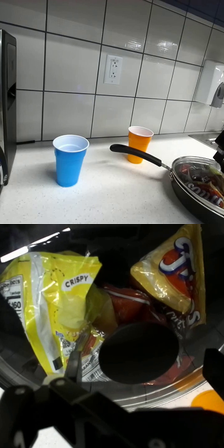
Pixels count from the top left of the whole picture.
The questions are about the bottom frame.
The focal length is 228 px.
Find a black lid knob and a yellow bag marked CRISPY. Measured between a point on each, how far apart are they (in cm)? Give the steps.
Black lid knob: at (138, 353), depth ~ 17.0 cm
Yellow bag marked CRISPY: at (73, 298), depth ~ 17.9 cm
Gap in the image plane ~ 6.5 cm
Depth gap = 17.9 - 17.0 = 0.9 cm
Distance = sqrt(gap in the image plane**2 + depth gap**2) = sqrt(6.5**2 + 0.9**2) = 6.6 cm
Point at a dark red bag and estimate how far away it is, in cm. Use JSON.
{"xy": [129, 305], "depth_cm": 20.7}
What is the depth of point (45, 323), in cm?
18.9
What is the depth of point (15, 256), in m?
0.22
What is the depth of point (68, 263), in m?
0.18
